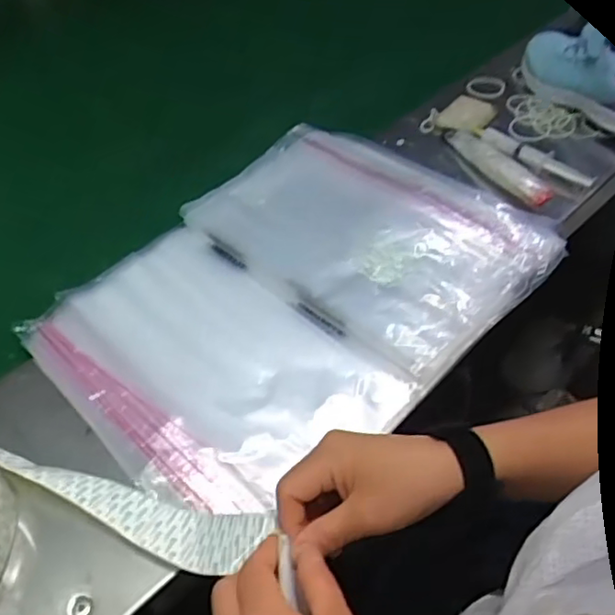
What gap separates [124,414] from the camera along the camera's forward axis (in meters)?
0.517

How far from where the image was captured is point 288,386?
53.2cm

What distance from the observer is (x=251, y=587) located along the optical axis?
1.120 ft

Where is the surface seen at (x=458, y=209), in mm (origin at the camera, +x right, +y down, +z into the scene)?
(148, -96, 633)

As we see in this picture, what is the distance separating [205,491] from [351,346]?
0.544ft

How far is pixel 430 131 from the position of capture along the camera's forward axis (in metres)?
0.761

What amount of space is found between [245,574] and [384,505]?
0.088 metres

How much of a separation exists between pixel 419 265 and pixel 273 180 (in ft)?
0.629

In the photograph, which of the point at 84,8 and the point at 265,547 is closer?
the point at 265,547

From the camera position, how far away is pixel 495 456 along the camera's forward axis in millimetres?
400

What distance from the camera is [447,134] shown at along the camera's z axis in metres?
0.735

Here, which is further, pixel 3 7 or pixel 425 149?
pixel 3 7

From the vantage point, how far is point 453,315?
54.5 cm

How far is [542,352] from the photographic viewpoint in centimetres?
127.2

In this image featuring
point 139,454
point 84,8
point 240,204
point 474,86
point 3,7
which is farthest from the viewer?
point 84,8

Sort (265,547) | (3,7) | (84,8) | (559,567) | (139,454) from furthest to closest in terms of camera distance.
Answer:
1. (84,8)
2. (3,7)
3. (139,454)
4. (265,547)
5. (559,567)

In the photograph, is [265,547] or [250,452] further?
[250,452]

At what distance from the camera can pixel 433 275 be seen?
57.2 cm

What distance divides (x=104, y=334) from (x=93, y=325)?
0.053ft

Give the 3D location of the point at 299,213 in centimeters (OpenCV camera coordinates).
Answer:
(-0.8, -9.4, 64.4)

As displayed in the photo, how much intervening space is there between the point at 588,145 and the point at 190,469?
1.805 ft

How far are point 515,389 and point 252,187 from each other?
83.7cm

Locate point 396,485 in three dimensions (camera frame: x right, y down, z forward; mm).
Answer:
(53, 105, 383)
